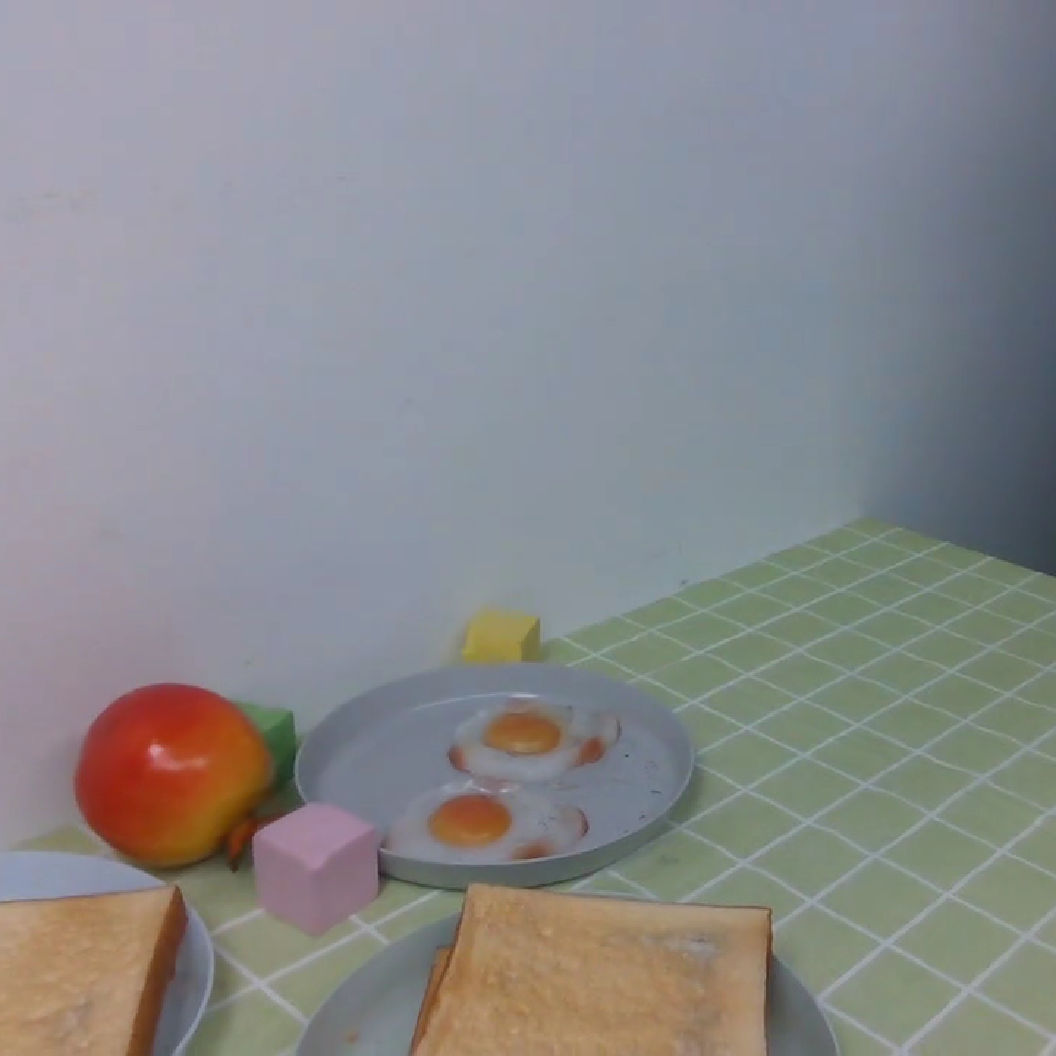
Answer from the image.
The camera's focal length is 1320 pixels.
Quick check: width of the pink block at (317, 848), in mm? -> 54 mm
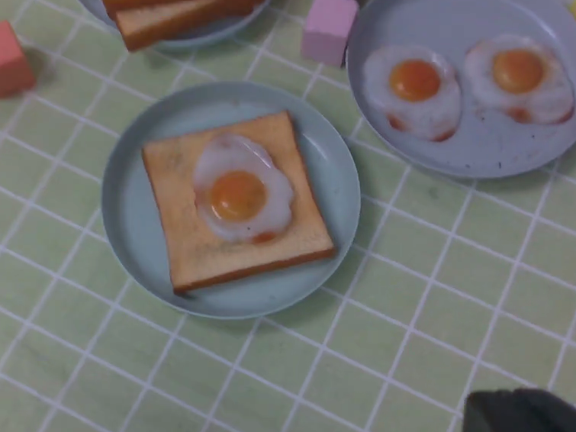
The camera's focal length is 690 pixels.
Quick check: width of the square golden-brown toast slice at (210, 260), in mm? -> 108 mm
